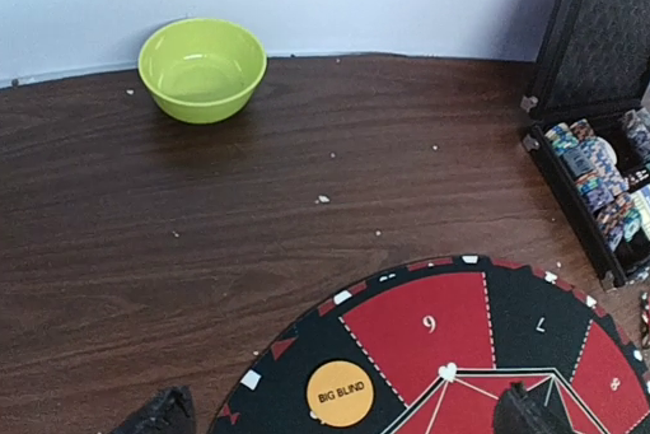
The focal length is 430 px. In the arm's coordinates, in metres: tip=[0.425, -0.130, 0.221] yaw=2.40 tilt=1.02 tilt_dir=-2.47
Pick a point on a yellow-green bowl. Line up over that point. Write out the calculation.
Yellow-green bowl: pixel (202, 66)
Going straight down, the gripper lands at: (271, 427)
Error right in the picture ≈ -0.096 m
Error up in the picture ≈ 0.304 m
Picture right, in the arm's axes = (cos(yaw), sin(yaw)) = (cos(2.40), sin(2.40)) = (-0.737, 0.675)
Picture up, in the arm's axes = (-sin(yaw), cos(yaw)) = (-0.675, -0.737)
Move = error right × picture right + error up × picture up = -0.096 × (-0.737, 0.675) + 0.304 × (-0.675, -0.737) = (-0.134, -0.289) m
New position = tip + move = (0.425, -0.130) + (-0.134, -0.289) = (0.291, -0.419) m
Distance to move = √((-0.134)² + (-0.289)²) = 0.319 m
Lined up to begin with (within 0.02 m)? 0.319 ≥ 0.02, so no
